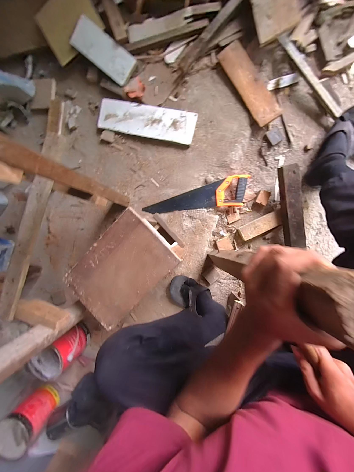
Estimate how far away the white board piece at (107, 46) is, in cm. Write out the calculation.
Endpoints: (75, 27), (131, 75)
Actual size ~ 28.9 cm
Size in the image = sqrt((131 - 75)**2 + (75 - 27)**2) = 74 px
Focal length ~ 160 px
Distance = focal length * actual size / size in the image = 160 * 28.9 / 74 = 62.5 cm
